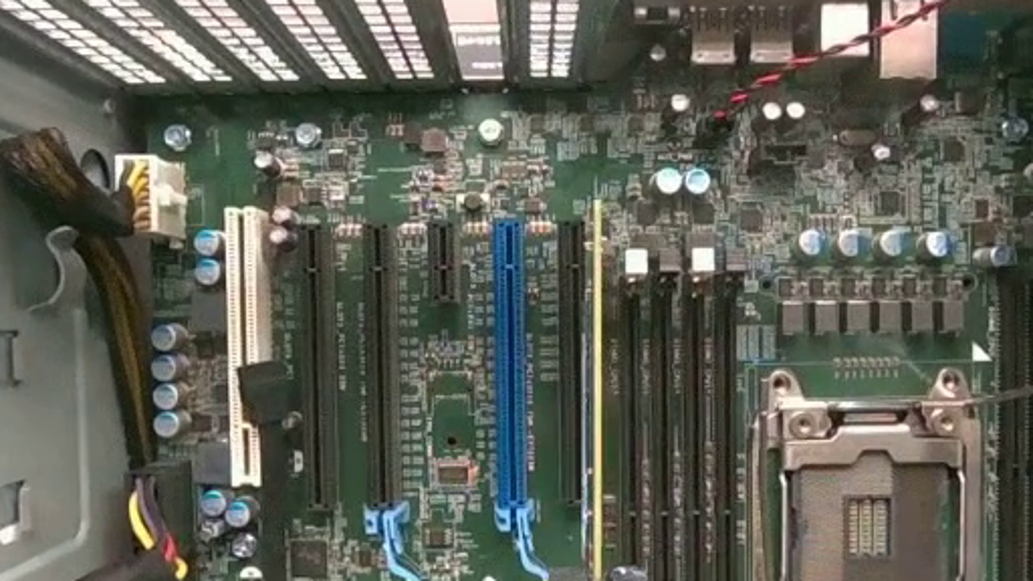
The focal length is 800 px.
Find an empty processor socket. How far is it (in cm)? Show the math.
Position in the image: (870, 521)
Edges: (782, 524), (982, 521)
Apparent span = √((982 - 782)² + (524 - 521)²) = 200 px
True span ≈ 6.8 cm
Depth = focal length × true span / apparent span = 800 × 6.8 / 200 = 27.2 cm
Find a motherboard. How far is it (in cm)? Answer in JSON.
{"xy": [430, 420], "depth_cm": 26.0}
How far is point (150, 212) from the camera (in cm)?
23.3
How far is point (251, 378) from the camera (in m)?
0.23
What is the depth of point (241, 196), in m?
0.26
